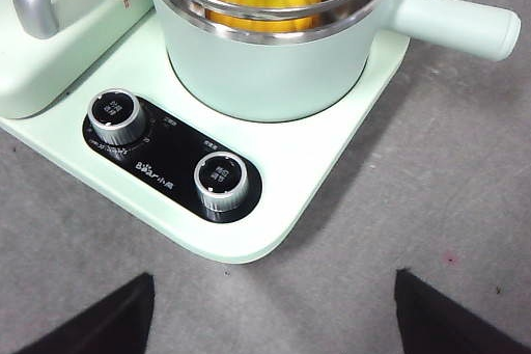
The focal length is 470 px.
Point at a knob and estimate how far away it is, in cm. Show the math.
Pixel: (117, 118)
Edges: (104, 91), (129, 142)
Span in pixels = sqrt((129 - 104)^2 + (142 - 91)^2) = 57 px
Real span ≈ 3.7 cm
Distance from the camera = focal length * real span / span in pixels = 470 * 3.7 / 57 = 30.5 cm
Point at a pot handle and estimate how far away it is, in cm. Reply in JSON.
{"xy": [479, 30], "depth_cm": 28.8}
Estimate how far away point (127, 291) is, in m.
0.110
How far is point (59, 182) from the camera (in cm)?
36.3
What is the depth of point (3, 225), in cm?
34.6
